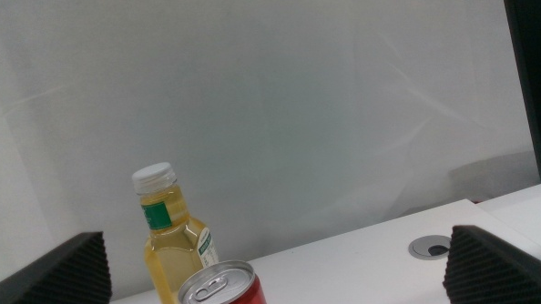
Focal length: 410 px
Operator: Taking 0.34 m as the threshold, is pixel column 474, row 121 beyond it from the camera? Answer yes or no.
Robot: Yes.
Operator: Compute the depth of the yellow bottle at column 170, row 244 in camera coordinates. Give it in metres. Number only.
Robot: 0.402
Operator: Pick the farther one: the can at column 224, row 292 or pixel column 500, row 286.
Robot: can at column 224, row 292
Operator: How far would I have to move to get from pixel column 70, row 30 to the can at column 224, row 292 in a straight line? Give it in metres. Number only.
Robot: 0.438
Operator: how far pixel column 67, row 83 from the yellow bottle at column 170, row 244
Give it in metres. Number only.
Robot: 0.294
Operator: what is distance of pixel column 454, row 55 to the camera
Give it in metres. Number only.
Robot: 0.635
